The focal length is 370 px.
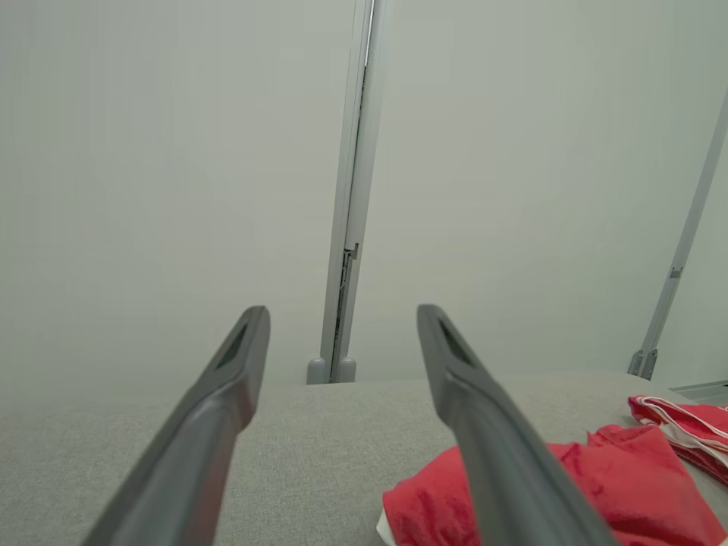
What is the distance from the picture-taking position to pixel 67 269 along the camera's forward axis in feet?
2.000

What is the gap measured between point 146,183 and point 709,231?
143.5 cm

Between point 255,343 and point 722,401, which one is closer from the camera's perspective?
point 255,343

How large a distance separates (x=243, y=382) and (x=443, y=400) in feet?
0.143

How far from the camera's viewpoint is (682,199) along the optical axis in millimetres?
1010

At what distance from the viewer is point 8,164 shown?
0.547m

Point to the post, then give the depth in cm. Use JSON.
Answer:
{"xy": [697, 208], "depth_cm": 103.4}

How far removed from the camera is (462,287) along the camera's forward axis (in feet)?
2.864

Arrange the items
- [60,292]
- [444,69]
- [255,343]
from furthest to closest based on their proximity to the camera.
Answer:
1. [444,69]
2. [60,292]
3. [255,343]

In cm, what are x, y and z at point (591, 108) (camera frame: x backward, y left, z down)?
(-84.9, -50.5, -36.8)

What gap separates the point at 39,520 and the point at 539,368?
1.055 m

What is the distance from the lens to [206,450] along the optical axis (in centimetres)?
6.2

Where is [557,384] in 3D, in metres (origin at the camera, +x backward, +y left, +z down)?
(-0.567, -0.295, 0.171)

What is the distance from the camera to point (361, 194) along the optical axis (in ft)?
2.444

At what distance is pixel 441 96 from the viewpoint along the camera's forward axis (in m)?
0.743

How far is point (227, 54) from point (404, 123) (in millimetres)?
334

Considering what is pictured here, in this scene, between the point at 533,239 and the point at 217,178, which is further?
the point at 533,239

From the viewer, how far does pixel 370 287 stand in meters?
0.803
